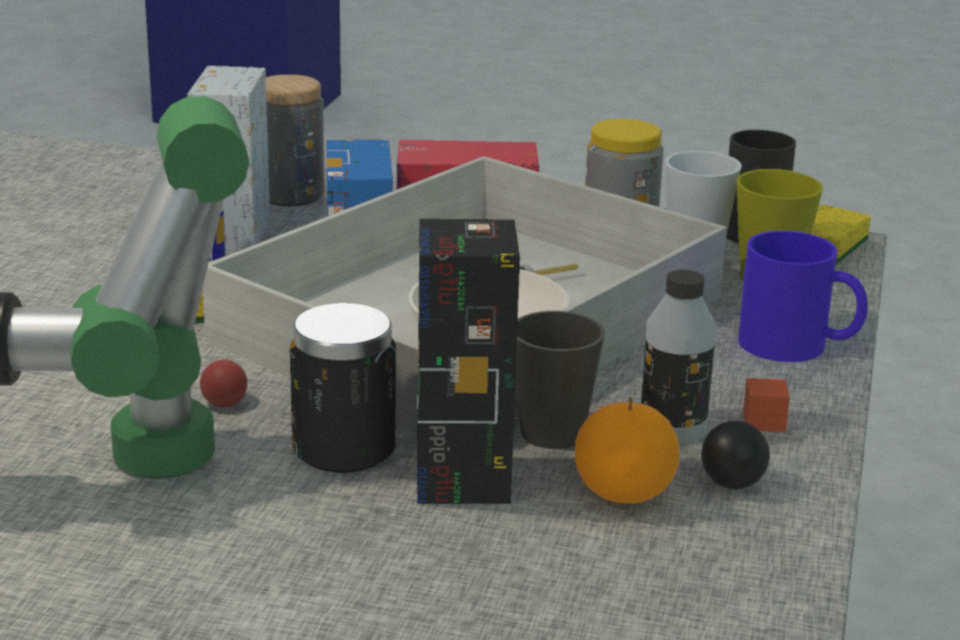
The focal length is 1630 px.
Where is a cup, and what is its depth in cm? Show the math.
Location: (556, 375)
Edge pixels: (552, 448), (562, 311)
Size in pixels = sqrt((562 - 552)**2 + (448 - 311)**2) = 137 px
True size ~ 11.3 cm
Depth = focal length * true size / size in pixels = 1630 * 11.3 / 137 = 134.4 cm
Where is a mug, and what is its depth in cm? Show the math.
Location: (792, 297)
Edge pixels: (798, 361), (811, 234)
Size in pixels = sqrt((811 - 798)**2 + (361 - 234)**2) = 128 px
True size ~ 12.0 cm
Depth = focal length * true size / size in pixels = 1630 * 12.0 / 128 = 152.8 cm
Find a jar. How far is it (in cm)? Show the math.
Location: (295, 140)
Edge pixels: (294, 75), (296, 206)
Size in pixels = sqrt((296 - 294)**2 + (206 - 75)**2) = 131 px
True size ~ 14.2 cm
Depth = focal length * true size / size in pixels = 1630 * 14.2 / 131 = 176.7 cm
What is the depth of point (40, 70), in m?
4.59
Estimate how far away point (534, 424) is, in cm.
131.1
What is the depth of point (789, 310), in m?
1.45
